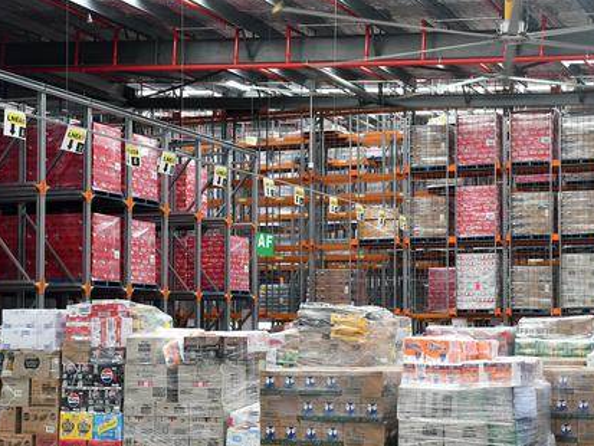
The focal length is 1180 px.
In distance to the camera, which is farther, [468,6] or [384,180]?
[384,180]

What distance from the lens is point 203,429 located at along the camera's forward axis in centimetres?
1110

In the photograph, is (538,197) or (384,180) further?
(384,180)

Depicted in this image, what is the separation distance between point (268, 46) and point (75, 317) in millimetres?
11637

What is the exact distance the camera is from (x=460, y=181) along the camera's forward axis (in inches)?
1010

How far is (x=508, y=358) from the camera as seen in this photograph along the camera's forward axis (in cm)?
941

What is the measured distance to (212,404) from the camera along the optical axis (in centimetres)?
1110

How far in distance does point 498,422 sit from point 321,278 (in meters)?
17.4

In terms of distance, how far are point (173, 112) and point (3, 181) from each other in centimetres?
1030

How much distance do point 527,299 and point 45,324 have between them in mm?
12893

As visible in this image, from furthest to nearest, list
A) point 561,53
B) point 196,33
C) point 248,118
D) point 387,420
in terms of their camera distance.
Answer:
point 248,118
point 196,33
point 561,53
point 387,420

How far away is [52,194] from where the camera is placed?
19.7 m

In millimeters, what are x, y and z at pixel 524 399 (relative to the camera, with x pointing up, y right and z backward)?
(-1366, 1762, -9140)

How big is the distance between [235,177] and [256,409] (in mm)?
18805

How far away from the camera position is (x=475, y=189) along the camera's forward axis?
76.3 ft

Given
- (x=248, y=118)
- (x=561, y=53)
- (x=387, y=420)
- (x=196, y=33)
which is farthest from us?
(x=248, y=118)

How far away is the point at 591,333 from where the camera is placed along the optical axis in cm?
1303

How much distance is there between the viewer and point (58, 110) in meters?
26.2

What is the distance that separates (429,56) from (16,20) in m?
8.43

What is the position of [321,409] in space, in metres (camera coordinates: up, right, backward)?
(-1.54, 0.20, -9.76)

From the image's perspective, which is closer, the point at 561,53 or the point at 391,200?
the point at 561,53

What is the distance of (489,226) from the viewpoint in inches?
910

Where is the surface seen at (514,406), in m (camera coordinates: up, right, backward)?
(-1.39, 1.65, -8.93)
